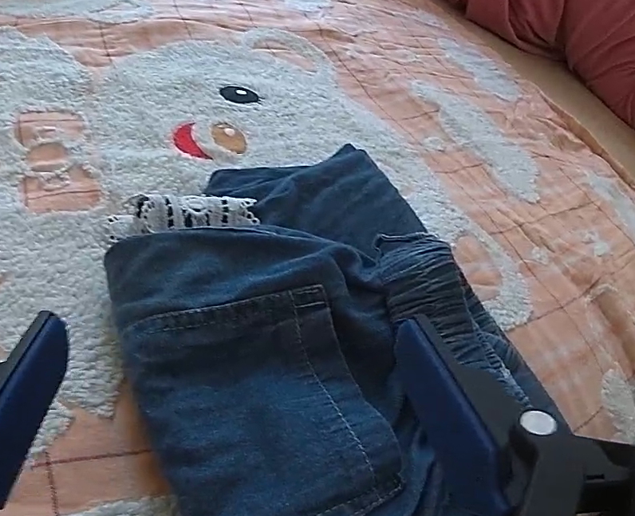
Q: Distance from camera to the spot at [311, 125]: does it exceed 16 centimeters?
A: Yes
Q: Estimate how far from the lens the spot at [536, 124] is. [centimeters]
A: 52.5 centimeters
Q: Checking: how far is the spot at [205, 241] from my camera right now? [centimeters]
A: 20.8 centimeters
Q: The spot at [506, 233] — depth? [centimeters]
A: 35.6 centimeters
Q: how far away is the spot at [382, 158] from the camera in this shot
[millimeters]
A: 371 millimeters
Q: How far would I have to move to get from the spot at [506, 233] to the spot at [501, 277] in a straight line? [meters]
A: 0.056 meters
